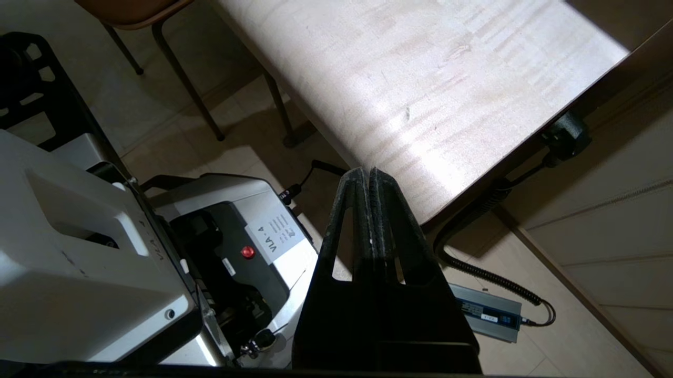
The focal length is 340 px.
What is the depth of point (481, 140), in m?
0.247
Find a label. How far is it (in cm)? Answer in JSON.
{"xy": [274, 230], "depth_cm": 74.7}
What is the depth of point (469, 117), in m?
0.252
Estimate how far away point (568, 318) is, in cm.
91.3
